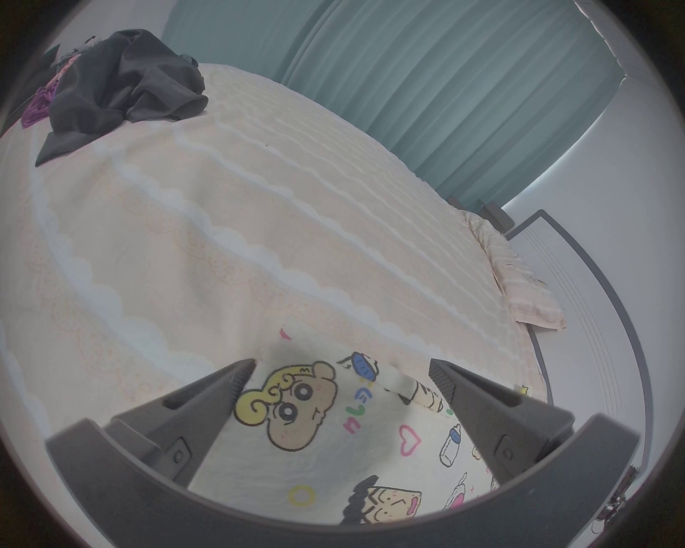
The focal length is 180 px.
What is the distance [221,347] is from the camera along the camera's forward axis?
0.247 ft

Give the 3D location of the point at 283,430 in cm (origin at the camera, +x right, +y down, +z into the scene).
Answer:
(-2.7, 7.3, 6.8)

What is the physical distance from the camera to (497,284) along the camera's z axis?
1.708 feet

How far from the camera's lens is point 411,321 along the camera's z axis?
0.165 m

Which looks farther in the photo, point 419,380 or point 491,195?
point 491,195

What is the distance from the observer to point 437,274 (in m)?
0.258

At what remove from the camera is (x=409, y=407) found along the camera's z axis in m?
0.110

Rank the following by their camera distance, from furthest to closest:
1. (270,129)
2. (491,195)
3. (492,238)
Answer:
(491,195) → (492,238) → (270,129)

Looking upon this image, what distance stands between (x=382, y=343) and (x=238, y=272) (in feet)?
0.360

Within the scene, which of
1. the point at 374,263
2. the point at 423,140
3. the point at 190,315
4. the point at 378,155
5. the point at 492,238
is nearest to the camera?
the point at 190,315

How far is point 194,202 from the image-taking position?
0.346ft

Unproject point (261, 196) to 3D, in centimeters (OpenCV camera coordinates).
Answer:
(-7.0, -6.7, 14.5)

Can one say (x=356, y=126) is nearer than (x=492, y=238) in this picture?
No

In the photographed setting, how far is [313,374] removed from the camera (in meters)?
0.091

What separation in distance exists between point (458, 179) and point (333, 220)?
54.32 inches

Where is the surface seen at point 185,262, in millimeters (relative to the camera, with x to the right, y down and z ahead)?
(-87, -7, 85)

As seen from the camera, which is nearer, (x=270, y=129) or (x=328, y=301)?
(x=328, y=301)

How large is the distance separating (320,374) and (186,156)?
211mm

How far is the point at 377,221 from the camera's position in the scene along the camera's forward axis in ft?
0.785

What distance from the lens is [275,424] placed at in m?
0.068

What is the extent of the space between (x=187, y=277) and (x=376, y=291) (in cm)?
13.9

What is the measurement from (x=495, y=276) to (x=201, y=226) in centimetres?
78.5

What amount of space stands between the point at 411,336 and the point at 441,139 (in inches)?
51.58
